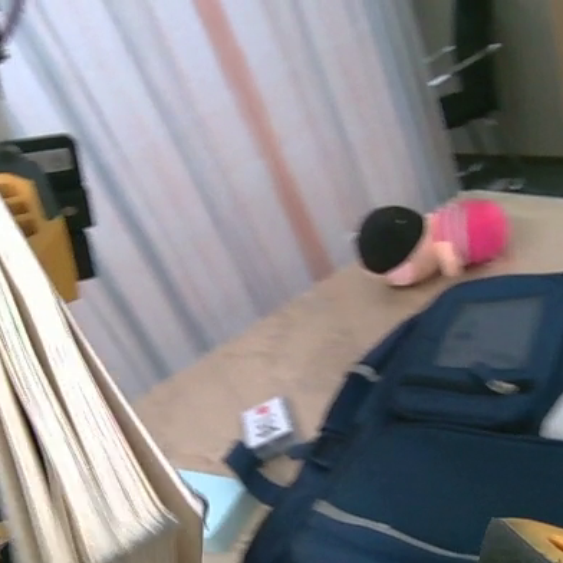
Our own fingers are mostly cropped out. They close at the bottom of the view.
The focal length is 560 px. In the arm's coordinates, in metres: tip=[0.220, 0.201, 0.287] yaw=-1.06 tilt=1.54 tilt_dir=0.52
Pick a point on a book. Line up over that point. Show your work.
Book: pixel (52, 417)
Where the gripper would land: below the picture
Error right in the picture ≈ -0.011 m
Error up in the picture ≈ -0.010 m, ignoring height (the point only appears above the landing spot because of the viewpoint)
Picture right, in the arm's axes = (cos(yaw), sin(yaw)) = (cos(-1.06), sin(-1.06)) = (0.489, -0.872)
Picture up, in the arm's axes = (-sin(yaw), cos(yaw)) = (0.872, 0.489)
Move = error right × picture right + error up × picture up = -0.011 × (0.489, -0.872) + (-0.010) × (0.872, 0.489) = (-0.014, 0.005) m
Target = tip + move = (0.220, 0.201) + (-0.014, 0.005) = (0.206, 0.206) m
Length of the move = √((-0.014)² + 0.005²) = 0.015 m
Already lined up (within 0.02 m)? 0.015 < 0.02, so yes
